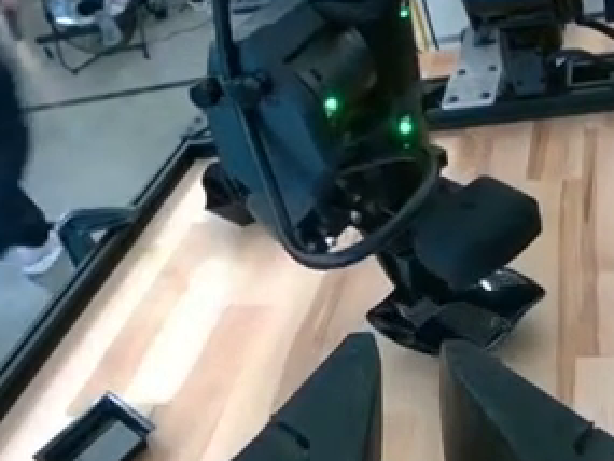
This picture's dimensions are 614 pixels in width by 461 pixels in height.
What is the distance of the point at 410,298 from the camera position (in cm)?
43.9

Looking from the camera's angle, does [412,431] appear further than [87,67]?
No

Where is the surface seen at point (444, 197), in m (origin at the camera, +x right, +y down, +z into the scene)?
(0.075, -0.018, 0.376)

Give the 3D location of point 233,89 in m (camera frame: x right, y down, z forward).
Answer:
(-0.030, -0.059, 0.295)

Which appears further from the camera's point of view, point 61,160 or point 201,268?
point 61,160

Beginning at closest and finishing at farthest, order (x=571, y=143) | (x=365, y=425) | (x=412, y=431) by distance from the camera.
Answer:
(x=365, y=425) → (x=412, y=431) → (x=571, y=143)

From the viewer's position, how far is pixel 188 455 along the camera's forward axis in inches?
17.36

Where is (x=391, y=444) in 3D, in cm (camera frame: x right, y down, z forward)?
(4.9, 12.3, 39.6)

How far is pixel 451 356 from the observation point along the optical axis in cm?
9.7

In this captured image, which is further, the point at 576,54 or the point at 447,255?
the point at 576,54

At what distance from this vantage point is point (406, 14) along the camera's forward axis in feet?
1.122

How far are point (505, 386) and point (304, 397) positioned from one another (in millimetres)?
25

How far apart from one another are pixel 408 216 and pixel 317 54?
9.7cm

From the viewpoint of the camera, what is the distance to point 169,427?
0.465 meters

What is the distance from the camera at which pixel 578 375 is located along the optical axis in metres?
0.389

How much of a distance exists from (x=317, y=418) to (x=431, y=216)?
0.295 metres

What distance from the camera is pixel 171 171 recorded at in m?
0.742

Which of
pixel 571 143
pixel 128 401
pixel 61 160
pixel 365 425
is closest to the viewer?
pixel 365 425

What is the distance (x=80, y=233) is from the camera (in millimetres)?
678

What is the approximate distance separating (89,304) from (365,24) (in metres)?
0.400

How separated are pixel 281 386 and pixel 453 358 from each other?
1.238ft

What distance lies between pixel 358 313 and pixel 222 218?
21.1 cm

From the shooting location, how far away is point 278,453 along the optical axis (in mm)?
68
